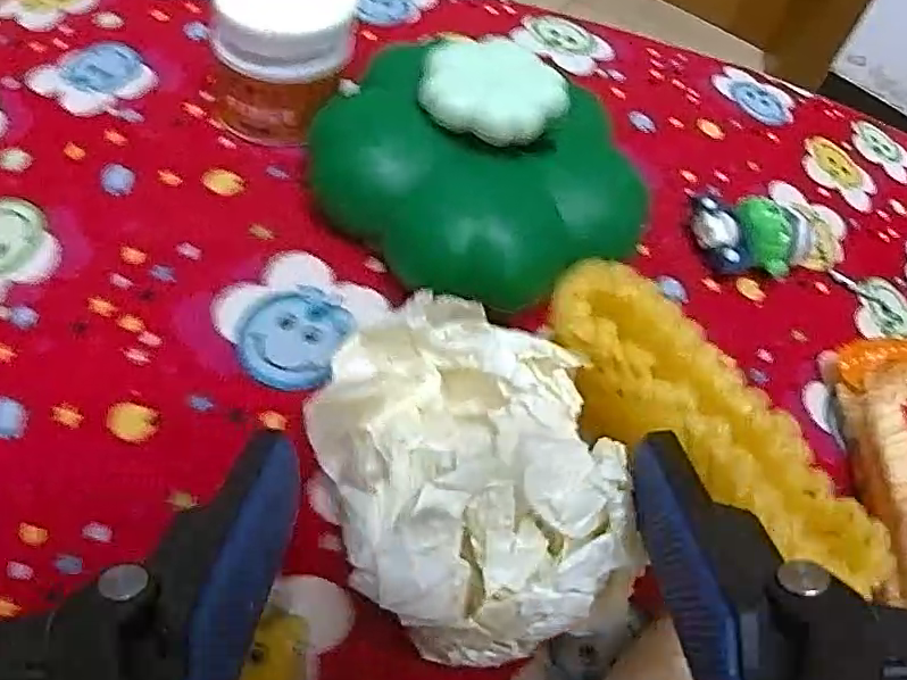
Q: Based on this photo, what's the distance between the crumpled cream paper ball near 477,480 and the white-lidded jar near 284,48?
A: Around 124mm.
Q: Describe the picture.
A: A gripper with two jaws is around a crumpled papery ball on a flower-patterned cloth, with a flower-shaped container, a lidded jar, a small figurine and a long textured object nearby.
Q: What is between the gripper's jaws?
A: A crumpled, papery ball
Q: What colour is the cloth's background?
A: The cloth's background is red.
